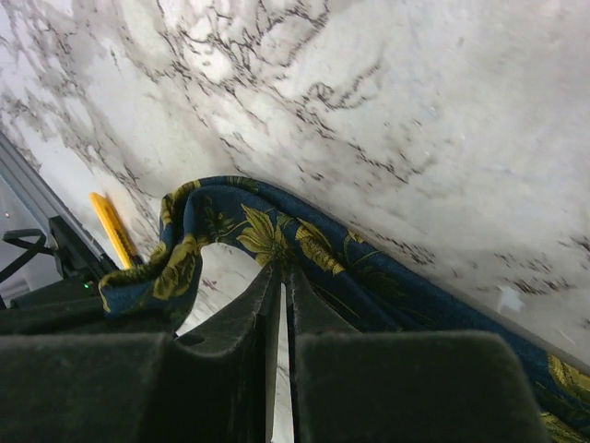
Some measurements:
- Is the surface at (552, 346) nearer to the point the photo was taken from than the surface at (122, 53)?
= yes
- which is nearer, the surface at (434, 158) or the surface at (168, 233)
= surface at (434, 158)
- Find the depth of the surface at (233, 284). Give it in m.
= 0.191
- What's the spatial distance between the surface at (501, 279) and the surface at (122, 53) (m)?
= 0.206
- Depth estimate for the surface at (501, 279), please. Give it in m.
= 0.101
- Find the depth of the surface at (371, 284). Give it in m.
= 0.126
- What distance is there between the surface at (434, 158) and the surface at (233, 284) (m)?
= 0.125
